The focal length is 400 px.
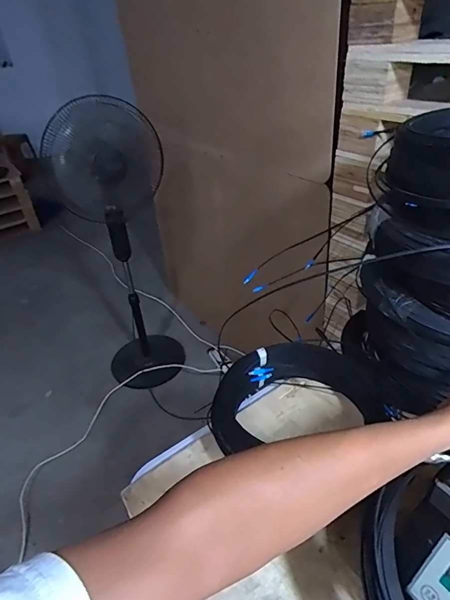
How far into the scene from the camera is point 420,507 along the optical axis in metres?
0.443

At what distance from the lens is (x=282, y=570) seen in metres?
0.564

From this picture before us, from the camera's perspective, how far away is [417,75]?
1032mm

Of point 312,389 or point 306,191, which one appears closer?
point 312,389

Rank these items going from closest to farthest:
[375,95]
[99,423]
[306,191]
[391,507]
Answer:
[391,507] → [375,95] → [306,191] → [99,423]

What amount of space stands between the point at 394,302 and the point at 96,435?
154.9 cm

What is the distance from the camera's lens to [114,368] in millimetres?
2064

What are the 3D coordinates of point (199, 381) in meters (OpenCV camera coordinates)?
(-0.124, 0.394, 1.923)

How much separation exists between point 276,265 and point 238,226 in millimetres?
258

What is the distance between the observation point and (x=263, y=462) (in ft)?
0.962

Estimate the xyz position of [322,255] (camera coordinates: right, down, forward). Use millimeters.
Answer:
(314, -144, 1281)

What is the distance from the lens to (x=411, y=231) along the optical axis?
676 millimetres

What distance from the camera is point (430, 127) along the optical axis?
0.725m

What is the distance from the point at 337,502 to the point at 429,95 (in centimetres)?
112.4

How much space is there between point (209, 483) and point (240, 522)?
0.105 ft

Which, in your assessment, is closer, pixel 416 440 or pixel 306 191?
pixel 416 440

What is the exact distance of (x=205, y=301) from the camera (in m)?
2.147

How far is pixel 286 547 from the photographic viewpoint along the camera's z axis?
291mm

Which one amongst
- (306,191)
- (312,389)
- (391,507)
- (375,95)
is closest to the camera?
(391,507)

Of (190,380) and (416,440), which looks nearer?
(416,440)

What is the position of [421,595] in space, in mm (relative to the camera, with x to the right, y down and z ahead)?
(212, 319, 430)

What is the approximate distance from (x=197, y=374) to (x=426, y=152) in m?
1.508

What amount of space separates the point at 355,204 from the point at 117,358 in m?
1.441
